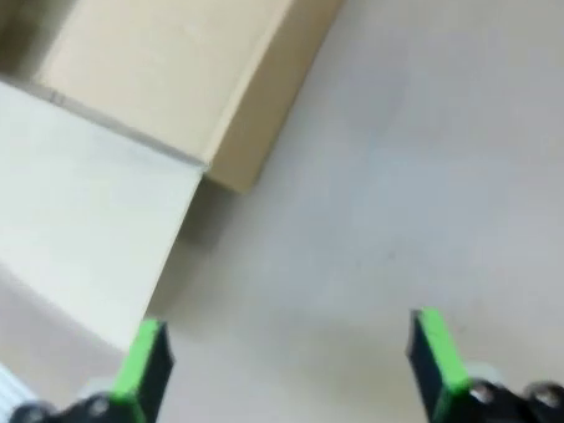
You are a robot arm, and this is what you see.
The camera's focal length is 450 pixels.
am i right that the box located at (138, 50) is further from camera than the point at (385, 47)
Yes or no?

no

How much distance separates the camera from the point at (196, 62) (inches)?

about 10.0in

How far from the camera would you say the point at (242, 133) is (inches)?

about 11.3in

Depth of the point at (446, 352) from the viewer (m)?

about 0.117m

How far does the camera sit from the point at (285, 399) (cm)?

about 34.5cm

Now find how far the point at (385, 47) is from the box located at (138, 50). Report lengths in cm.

about 20.1cm

